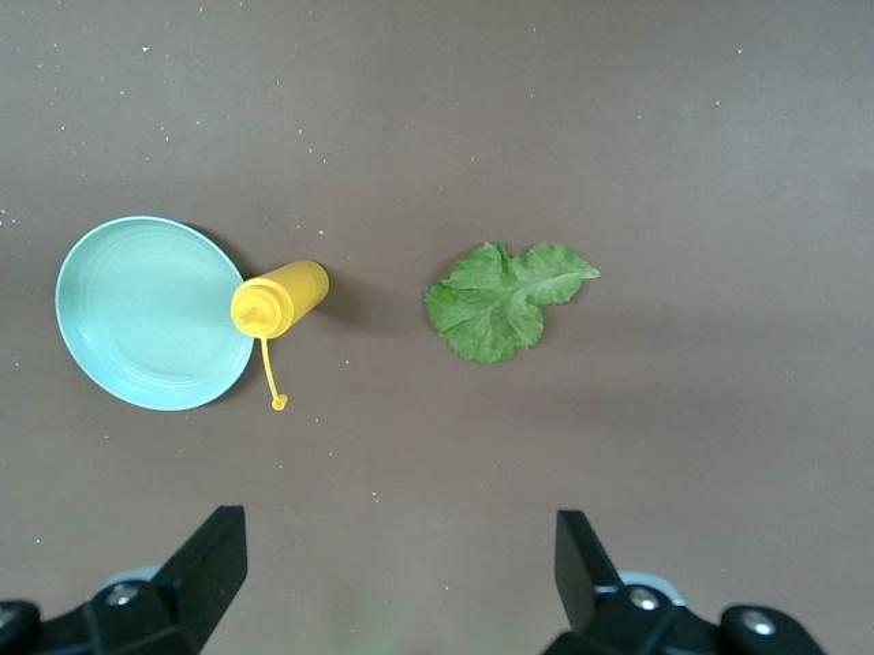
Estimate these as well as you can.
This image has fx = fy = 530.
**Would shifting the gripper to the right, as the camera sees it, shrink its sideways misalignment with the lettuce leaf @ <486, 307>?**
yes

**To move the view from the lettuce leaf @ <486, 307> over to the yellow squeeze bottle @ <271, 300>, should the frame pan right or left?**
left

